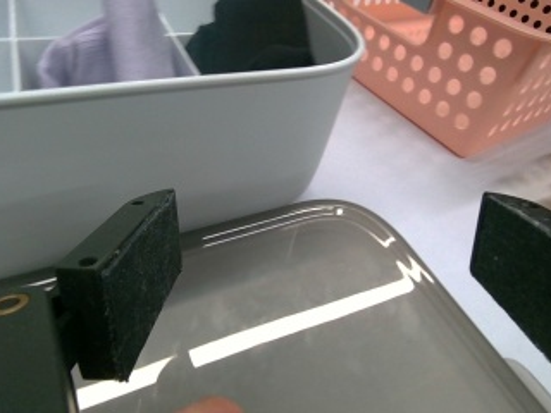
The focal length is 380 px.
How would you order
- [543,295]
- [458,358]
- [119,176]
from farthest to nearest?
[458,358]
[119,176]
[543,295]

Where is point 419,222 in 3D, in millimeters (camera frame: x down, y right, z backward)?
(9, 75, -193)

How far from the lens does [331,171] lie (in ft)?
0.691

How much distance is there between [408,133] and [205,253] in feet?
0.547

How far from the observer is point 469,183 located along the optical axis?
0.222 meters

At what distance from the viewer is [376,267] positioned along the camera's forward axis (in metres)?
0.164

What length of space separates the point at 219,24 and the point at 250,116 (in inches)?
2.19

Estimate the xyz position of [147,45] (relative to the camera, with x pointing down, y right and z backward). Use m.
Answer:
(-0.058, -0.046, -0.137)

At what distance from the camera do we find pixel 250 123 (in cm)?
12.7

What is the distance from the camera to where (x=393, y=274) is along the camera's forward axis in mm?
163

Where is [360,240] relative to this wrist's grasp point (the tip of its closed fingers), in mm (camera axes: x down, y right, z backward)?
(8, 26, -60)

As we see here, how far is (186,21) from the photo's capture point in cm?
24.7

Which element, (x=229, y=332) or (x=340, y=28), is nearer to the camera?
(x=229, y=332)

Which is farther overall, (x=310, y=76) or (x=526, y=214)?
(x=310, y=76)

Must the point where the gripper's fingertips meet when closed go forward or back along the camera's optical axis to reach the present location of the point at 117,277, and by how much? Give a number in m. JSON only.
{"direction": "back", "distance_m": 0.047}

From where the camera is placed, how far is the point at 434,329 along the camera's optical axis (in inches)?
5.83

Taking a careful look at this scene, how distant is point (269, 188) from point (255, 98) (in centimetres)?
5.1

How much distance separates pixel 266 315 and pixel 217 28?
0.386 ft

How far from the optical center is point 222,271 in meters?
0.152

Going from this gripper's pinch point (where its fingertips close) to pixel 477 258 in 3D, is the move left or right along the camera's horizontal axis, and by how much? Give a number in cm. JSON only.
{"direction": "right", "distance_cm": 3.8}

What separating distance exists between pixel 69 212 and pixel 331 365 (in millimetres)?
103

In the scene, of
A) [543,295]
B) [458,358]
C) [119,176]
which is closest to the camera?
[543,295]

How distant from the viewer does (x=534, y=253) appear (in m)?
0.076

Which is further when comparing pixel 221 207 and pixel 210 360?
pixel 221 207

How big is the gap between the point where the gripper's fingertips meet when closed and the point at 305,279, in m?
0.048

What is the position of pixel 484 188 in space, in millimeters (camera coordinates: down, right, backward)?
(-11, 126, -220)
